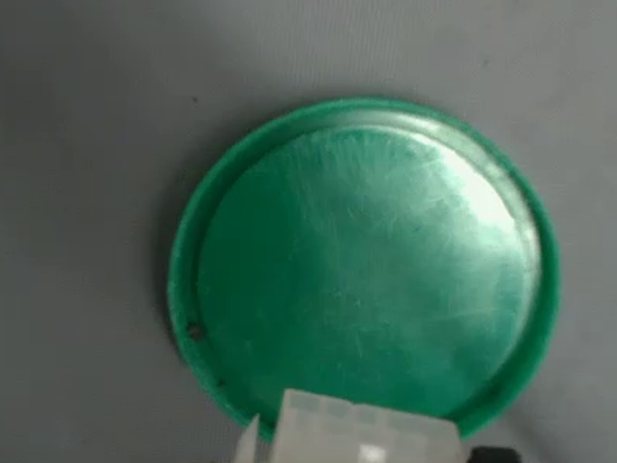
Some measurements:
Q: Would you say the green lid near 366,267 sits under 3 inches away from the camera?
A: nope
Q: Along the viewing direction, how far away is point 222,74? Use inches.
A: 8.0 inches
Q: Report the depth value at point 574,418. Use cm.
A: 23.0 centimeters
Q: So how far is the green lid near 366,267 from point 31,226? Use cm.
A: 7.6 centimeters
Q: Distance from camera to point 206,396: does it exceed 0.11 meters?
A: yep
